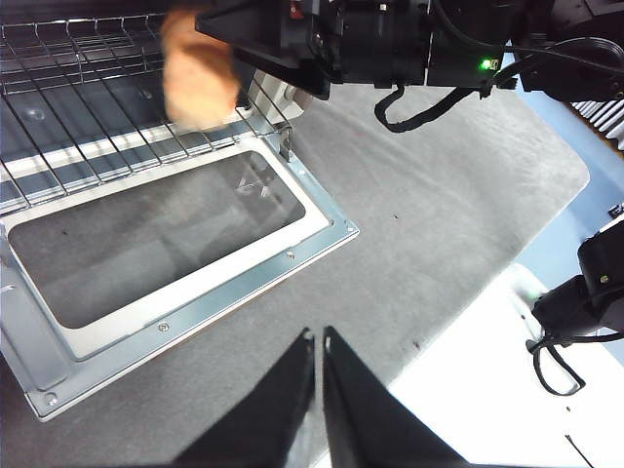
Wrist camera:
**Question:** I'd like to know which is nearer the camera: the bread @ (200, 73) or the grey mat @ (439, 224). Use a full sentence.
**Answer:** Comparing the bread @ (200, 73) and the grey mat @ (439, 224), the smaller distance from the camera belongs to the bread.

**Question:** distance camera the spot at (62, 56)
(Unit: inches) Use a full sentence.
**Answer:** From where the picture was taken, the spot at (62, 56) is about 15.2 inches away.

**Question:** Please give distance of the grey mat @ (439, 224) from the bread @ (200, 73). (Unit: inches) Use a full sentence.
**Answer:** Measured point to point, the grey mat @ (439, 224) and the bread @ (200, 73) are 14.3 inches apart.

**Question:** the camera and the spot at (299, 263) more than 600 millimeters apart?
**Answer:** no

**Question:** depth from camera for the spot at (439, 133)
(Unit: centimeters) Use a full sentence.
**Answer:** From the viewpoint of this photo, the spot at (439, 133) is 68.9 centimeters away.

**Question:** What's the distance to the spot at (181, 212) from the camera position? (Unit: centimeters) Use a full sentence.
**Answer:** The depth of the spot at (181, 212) is 41.2 centimeters.

